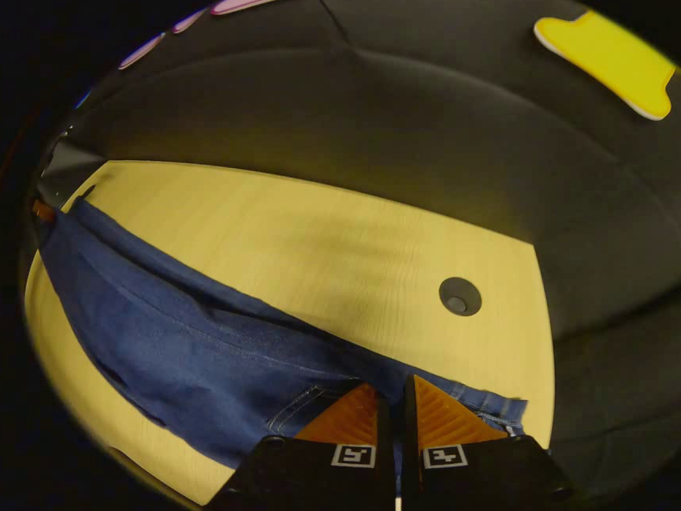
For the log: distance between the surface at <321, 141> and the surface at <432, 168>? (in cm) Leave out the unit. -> 13.8
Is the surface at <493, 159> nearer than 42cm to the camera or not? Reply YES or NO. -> YES
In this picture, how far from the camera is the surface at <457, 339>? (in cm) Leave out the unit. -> 21.4
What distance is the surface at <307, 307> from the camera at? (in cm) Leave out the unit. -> 22.8
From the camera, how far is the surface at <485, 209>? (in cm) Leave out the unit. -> 29.7
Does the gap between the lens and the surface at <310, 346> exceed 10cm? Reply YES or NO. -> YES
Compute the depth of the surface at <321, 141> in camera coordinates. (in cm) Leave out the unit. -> 27.8
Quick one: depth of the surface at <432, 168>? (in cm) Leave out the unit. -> 27.0
